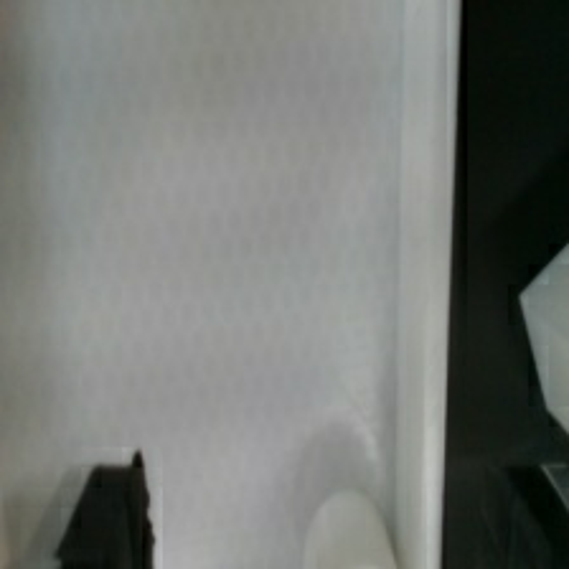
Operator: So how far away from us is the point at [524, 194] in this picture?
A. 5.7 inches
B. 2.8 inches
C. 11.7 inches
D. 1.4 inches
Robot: A. 5.7 inches
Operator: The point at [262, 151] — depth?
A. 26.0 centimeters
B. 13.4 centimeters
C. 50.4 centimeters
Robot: B. 13.4 centimeters
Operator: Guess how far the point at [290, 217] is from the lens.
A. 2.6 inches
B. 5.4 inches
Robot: B. 5.4 inches
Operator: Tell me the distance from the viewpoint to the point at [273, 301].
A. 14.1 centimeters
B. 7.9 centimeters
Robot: A. 14.1 centimeters
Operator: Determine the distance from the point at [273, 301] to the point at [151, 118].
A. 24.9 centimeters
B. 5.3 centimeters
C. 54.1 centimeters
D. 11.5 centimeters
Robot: B. 5.3 centimeters
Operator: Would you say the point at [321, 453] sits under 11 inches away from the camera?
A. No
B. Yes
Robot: B. Yes
